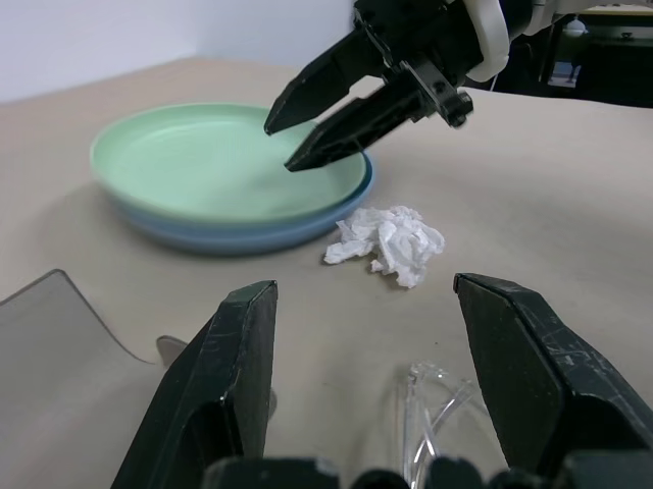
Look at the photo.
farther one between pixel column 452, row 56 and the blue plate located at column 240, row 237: blue plate located at column 240, row 237
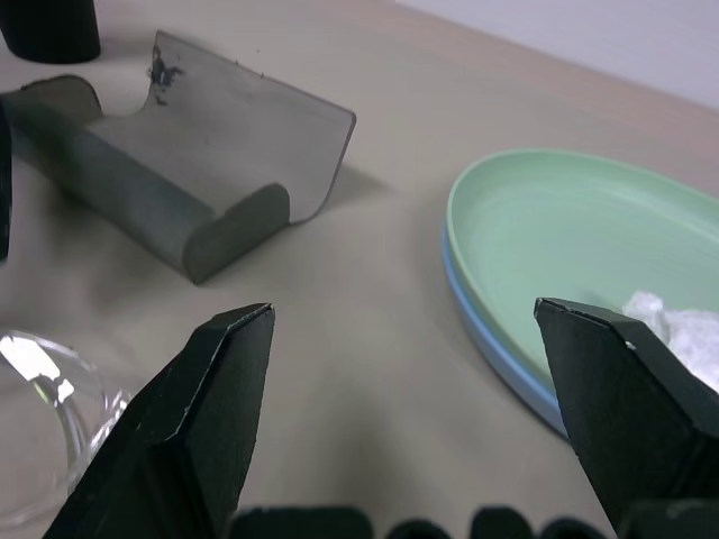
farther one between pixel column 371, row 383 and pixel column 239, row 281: pixel column 239, row 281
